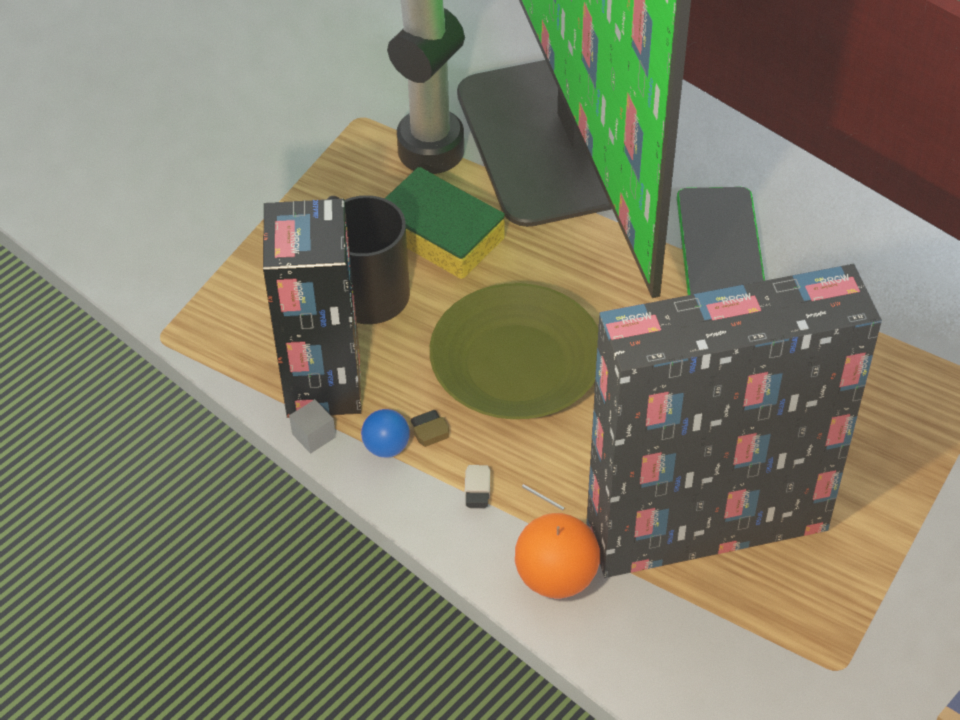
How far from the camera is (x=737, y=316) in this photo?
1.328 metres

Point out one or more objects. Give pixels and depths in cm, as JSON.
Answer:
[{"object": "plate", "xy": [515, 351], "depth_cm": 166.9}, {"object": "ball", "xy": [385, 433], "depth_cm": 157.0}]

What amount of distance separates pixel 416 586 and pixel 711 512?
2.667 ft

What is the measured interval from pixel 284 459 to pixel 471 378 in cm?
18.6

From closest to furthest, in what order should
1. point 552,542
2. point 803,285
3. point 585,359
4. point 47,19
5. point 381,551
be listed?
1. point 803,285
2. point 552,542
3. point 585,359
4. point 47,19
5. point 381,551

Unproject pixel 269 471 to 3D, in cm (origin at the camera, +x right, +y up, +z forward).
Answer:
(-27.3, -14.5, 234.0)

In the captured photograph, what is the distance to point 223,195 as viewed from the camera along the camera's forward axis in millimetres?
1803

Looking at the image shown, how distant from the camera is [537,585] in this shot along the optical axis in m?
1.476

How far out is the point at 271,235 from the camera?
1491 mm

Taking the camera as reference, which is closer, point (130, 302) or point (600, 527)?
point (600, 527)

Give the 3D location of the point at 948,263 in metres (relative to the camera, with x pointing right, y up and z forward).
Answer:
(0.450, 0.093, 1.736)

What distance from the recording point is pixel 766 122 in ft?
6.722

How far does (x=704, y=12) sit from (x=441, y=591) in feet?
2.631

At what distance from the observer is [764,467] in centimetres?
144.4

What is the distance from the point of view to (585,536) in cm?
147.8

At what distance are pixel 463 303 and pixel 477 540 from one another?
0.248 meters

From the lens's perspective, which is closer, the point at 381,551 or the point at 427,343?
the point at 427,343

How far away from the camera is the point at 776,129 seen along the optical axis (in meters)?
2.044
